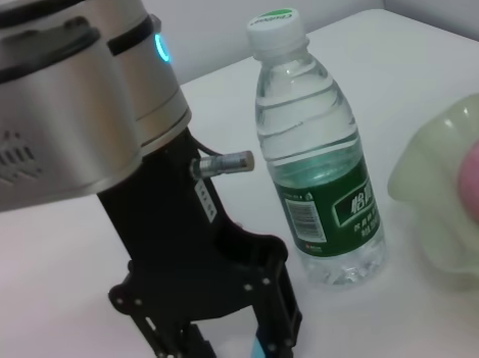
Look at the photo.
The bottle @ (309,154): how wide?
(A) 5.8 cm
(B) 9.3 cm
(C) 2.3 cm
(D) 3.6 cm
A
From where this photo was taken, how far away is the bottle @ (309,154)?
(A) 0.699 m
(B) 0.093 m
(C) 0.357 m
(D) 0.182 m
C
